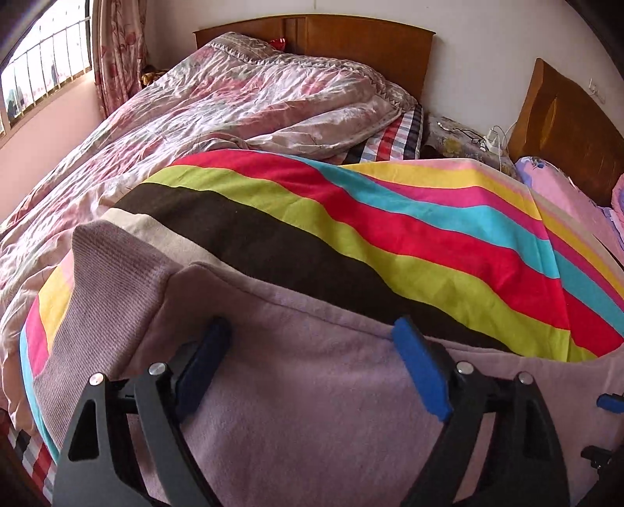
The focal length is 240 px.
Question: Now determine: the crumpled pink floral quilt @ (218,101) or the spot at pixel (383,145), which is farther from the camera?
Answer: crumpled pink floral quilt @ (218,101)

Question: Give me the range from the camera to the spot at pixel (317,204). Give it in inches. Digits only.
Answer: 7.2

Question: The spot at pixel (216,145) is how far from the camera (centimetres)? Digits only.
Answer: 39.5

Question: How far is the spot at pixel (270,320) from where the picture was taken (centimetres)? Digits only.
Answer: 10.3

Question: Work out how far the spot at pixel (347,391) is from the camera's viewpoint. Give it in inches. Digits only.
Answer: 3.7

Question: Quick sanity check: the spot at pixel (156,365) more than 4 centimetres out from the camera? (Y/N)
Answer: Y.

